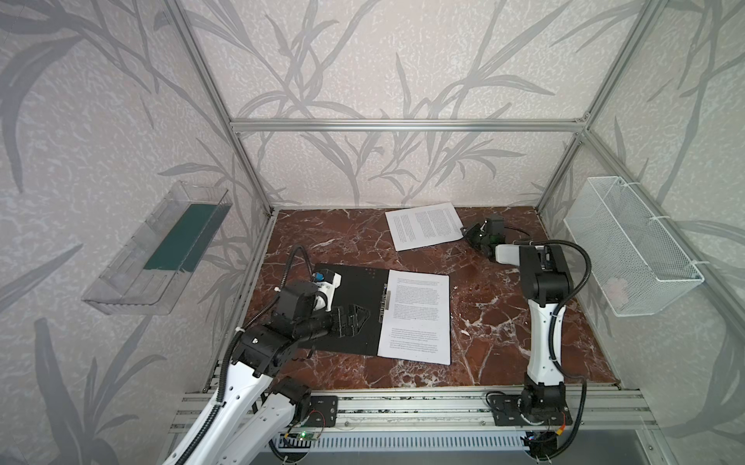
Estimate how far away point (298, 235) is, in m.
1.146
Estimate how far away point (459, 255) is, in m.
1.090
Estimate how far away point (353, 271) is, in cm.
104.8
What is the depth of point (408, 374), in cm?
81.7
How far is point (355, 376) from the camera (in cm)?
81.5
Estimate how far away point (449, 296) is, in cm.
97.0
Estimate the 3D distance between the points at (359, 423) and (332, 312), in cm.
34.5
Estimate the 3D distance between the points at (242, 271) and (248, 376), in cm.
71.5
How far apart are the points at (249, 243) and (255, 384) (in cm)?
80.1
